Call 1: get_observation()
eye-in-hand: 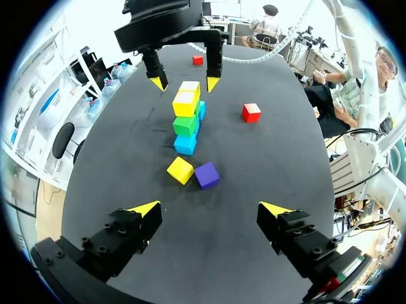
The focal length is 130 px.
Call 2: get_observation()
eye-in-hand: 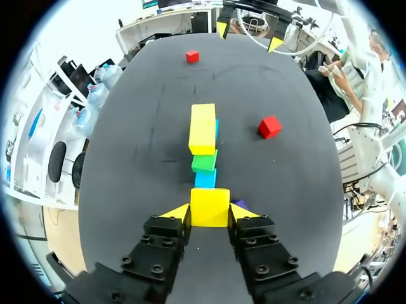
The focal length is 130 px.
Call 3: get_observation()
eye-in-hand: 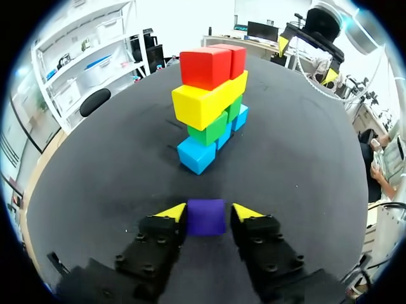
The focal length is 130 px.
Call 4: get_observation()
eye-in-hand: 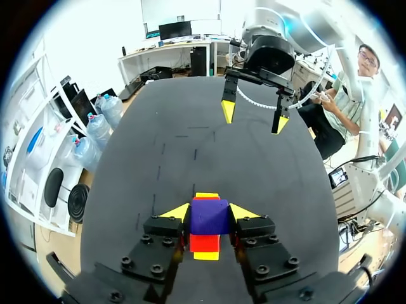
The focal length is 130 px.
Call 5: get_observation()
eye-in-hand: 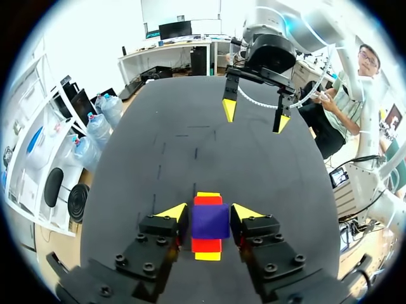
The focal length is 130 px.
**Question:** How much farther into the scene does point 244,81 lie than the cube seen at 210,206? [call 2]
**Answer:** 0.201 m

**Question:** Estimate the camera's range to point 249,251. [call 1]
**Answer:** 0.167 m

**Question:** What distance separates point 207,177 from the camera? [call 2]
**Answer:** 0.197 m

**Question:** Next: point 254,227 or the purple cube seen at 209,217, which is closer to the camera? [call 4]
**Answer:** point 254,227

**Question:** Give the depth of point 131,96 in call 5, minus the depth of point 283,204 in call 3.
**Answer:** 1.814 m

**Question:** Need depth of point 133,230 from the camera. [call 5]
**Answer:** 0.210 m

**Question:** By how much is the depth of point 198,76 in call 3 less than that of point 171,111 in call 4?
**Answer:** 0.332 m

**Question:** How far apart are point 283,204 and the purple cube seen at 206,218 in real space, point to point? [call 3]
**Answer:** 0.093 m

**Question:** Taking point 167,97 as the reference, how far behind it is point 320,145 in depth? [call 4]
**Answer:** 0.203 m

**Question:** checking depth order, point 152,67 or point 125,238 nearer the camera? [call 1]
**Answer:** point 125,238

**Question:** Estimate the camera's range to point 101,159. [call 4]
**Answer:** 0.309 m

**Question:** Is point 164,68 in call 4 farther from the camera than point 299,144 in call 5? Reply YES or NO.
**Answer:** YES

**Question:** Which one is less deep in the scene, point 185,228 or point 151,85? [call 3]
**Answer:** point 185,228

